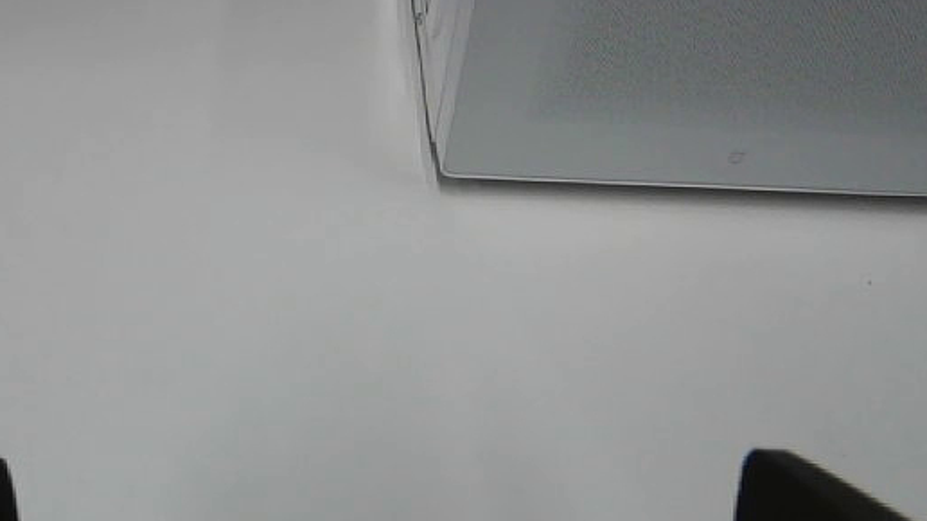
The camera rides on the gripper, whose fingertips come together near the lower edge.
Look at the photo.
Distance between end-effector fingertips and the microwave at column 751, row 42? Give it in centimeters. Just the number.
43
